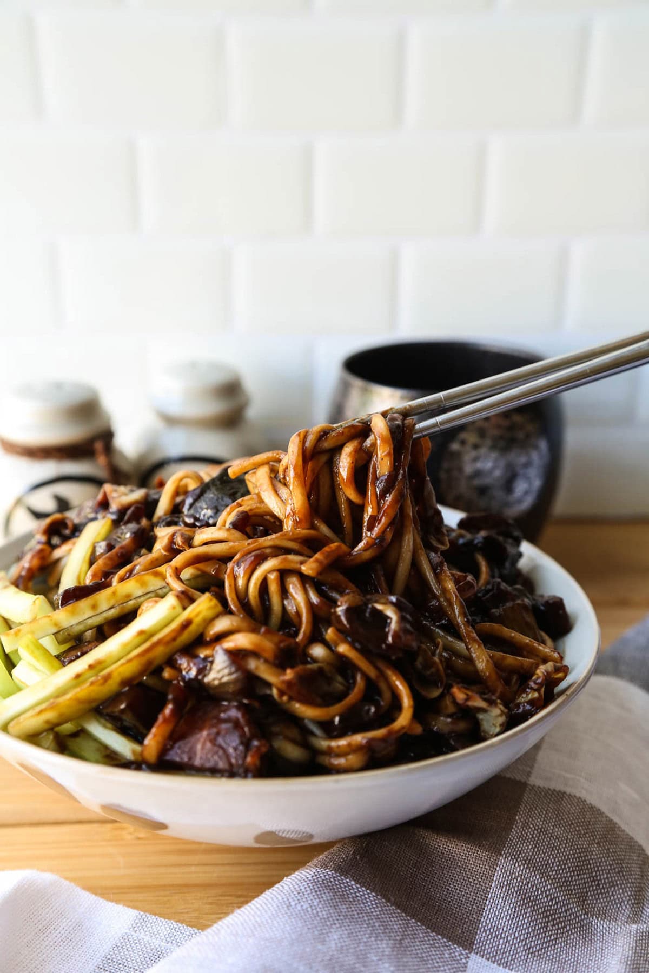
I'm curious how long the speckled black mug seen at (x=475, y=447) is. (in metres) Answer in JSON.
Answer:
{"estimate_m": 0.102}
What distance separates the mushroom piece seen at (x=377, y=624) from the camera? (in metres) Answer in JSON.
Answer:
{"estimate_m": 0.412}
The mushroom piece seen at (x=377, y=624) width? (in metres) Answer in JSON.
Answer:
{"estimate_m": 0.019}
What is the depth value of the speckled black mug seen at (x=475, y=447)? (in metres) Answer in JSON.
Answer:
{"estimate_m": 0.556}
